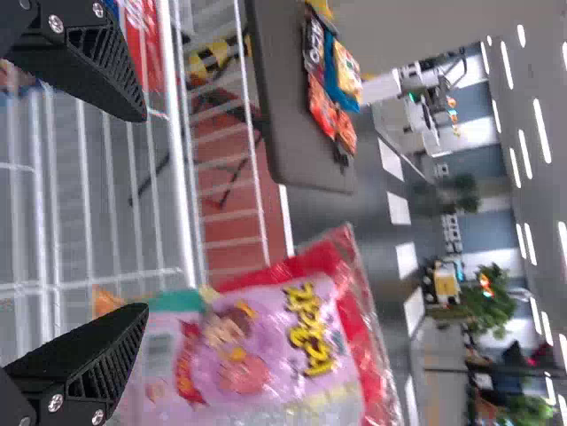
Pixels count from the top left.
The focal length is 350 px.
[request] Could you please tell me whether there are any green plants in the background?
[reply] Yes, there are green plants in the background.
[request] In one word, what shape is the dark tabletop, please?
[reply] Rectangular
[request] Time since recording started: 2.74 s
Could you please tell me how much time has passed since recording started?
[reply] 2.74 s have passed since recording started.
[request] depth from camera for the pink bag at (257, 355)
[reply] 234 mm
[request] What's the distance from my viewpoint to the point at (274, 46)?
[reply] 1063 mm
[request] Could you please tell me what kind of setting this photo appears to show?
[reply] A large indoor workspace
